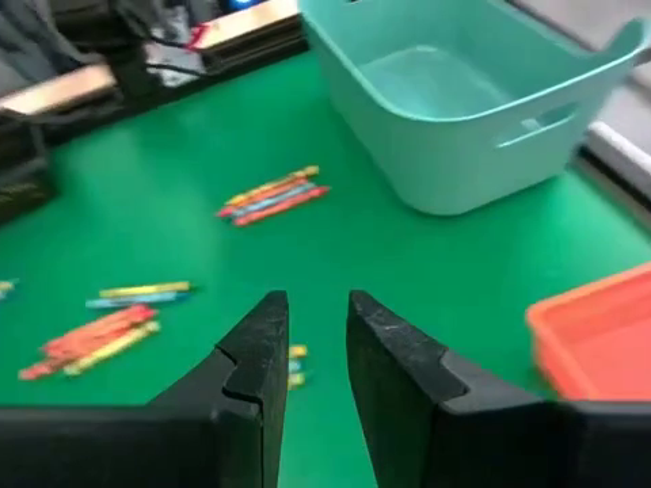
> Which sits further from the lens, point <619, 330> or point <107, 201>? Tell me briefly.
Point <107, 201>, it's more distant.
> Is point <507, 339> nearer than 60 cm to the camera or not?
Yes.
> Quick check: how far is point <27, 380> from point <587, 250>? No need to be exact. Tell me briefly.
Somewhere around 45 cm.
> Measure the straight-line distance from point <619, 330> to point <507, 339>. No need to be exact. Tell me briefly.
It's about 7 cm.
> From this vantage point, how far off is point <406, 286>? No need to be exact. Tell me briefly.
That's 35 cm.
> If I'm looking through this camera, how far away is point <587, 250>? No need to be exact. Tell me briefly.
35 cm from the camera.
